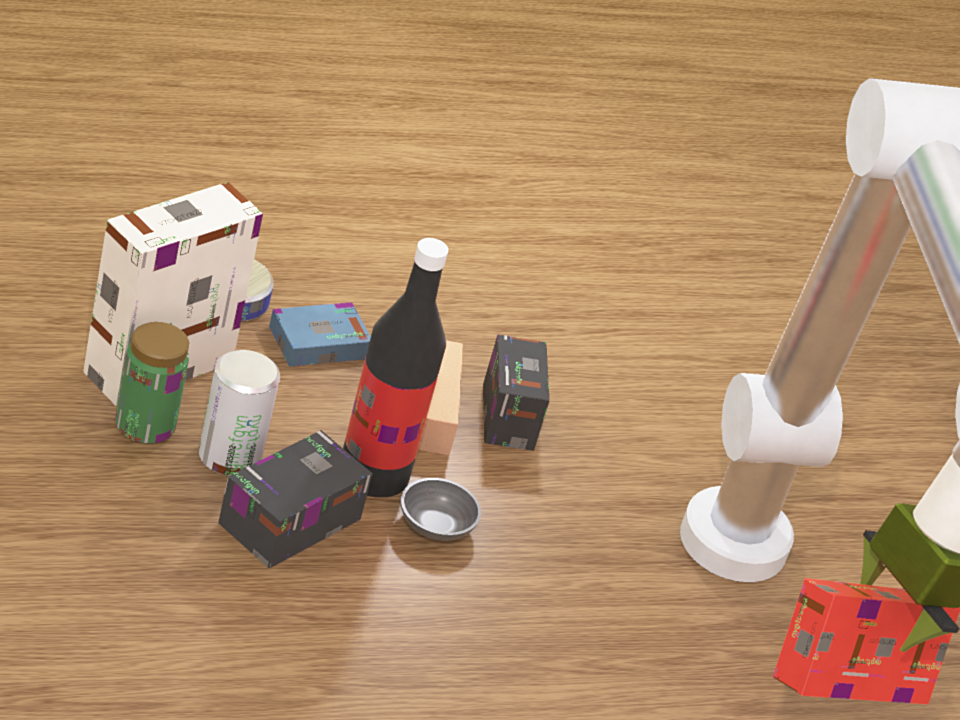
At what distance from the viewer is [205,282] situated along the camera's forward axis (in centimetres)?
260.0

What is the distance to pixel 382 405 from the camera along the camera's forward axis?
2532mm

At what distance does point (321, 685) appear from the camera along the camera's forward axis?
7.840 ft

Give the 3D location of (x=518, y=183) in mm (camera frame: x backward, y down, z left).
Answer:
(-3102, -218, -47)

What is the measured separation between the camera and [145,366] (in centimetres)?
252.8

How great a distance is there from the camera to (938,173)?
88.25 inches

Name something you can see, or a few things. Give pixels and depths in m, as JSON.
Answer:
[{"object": "can", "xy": [238, 411], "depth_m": 2.523}, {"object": "box", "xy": [320, 334], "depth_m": 2.750}]

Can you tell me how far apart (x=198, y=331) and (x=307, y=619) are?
36.5 cm

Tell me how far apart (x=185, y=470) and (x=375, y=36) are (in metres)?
0.906

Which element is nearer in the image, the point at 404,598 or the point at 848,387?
the point at 404,598

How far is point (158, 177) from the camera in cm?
294.9

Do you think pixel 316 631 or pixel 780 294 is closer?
pixel 316 631

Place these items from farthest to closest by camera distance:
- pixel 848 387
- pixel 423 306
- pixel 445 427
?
pixel 848 387 > pixel 445 427 > pixel 423 306

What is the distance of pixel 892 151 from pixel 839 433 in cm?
38.4

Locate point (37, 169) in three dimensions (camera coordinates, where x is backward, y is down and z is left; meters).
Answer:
(-2.910, -0.220, 0.512)

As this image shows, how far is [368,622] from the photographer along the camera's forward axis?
2467 millimetres

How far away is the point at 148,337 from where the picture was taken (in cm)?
253.7

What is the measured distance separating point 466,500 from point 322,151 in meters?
0.631
